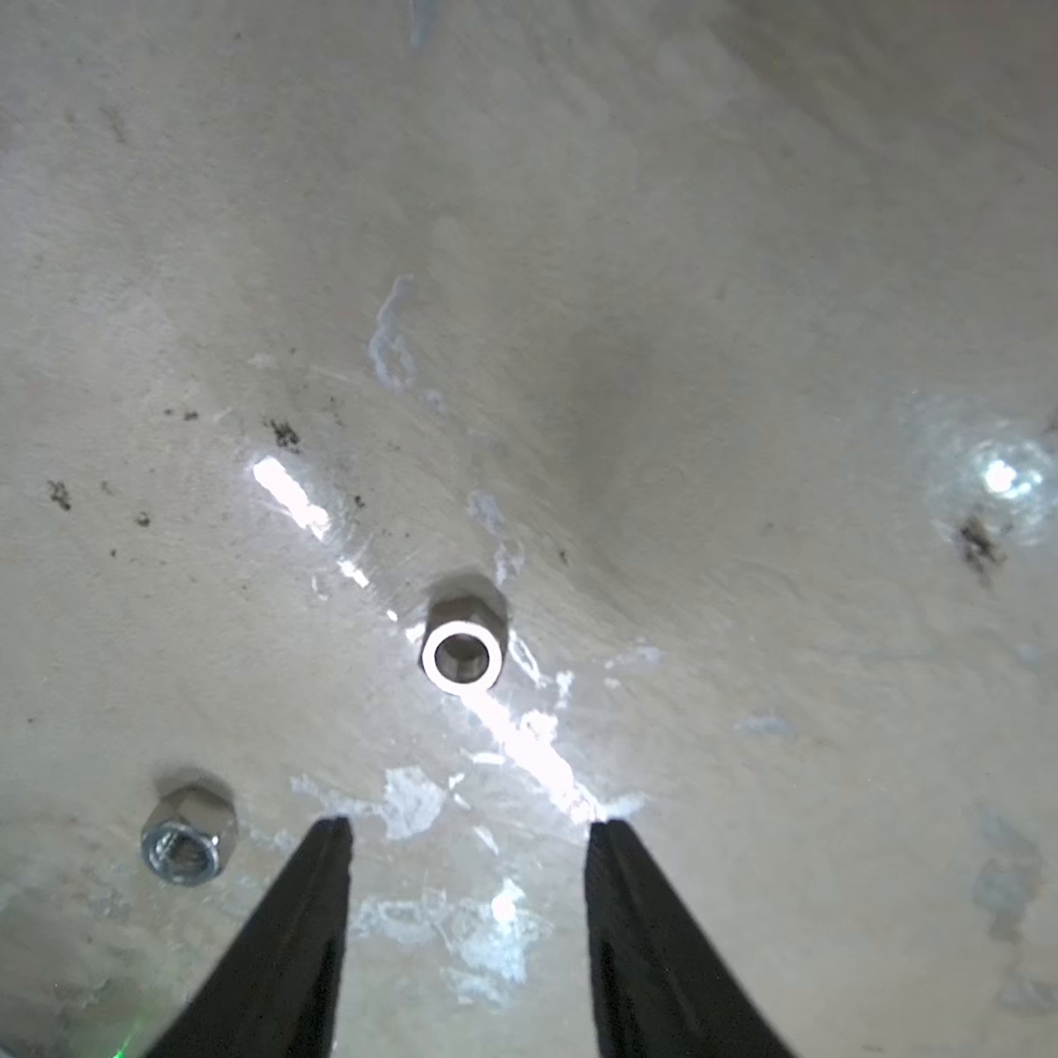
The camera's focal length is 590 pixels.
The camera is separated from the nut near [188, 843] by 0.137 metres.
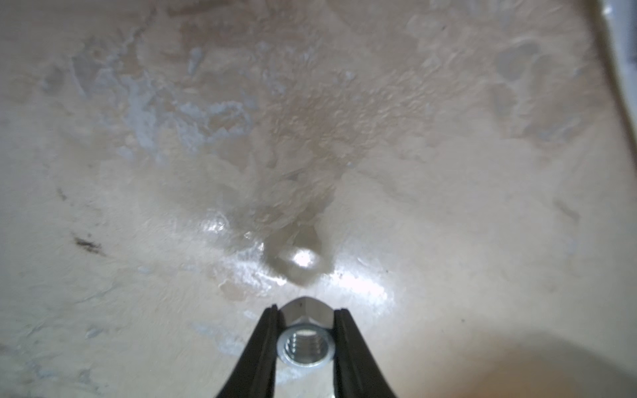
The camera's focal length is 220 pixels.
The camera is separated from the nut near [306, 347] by 0.087 metres.
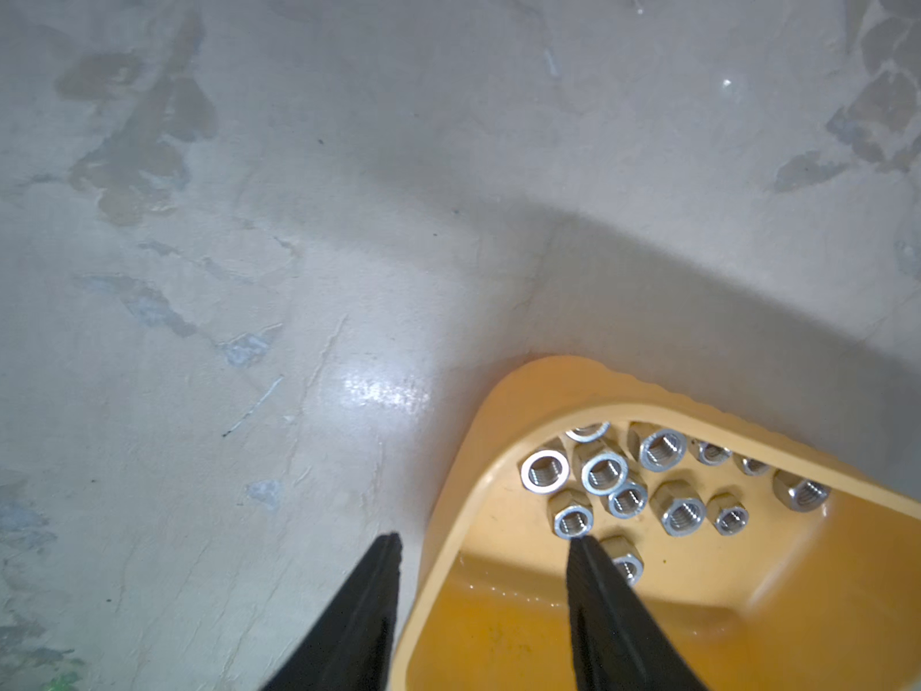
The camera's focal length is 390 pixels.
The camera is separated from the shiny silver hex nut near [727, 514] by 0.213 metres.
